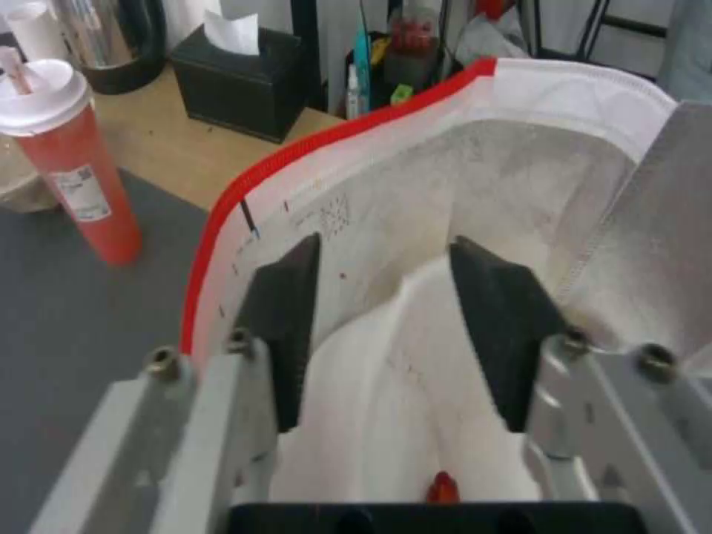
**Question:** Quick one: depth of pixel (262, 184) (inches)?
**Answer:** Approximately 6.5in

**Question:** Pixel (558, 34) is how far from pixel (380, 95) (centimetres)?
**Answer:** Approximately 211.1cm

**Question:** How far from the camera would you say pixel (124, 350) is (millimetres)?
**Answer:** Approximately 433mm

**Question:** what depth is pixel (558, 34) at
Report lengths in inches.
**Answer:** Approximately 98.0in

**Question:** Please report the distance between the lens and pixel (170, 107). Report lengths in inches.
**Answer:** Approximately 27.4in

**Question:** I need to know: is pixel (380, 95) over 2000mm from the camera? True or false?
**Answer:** False

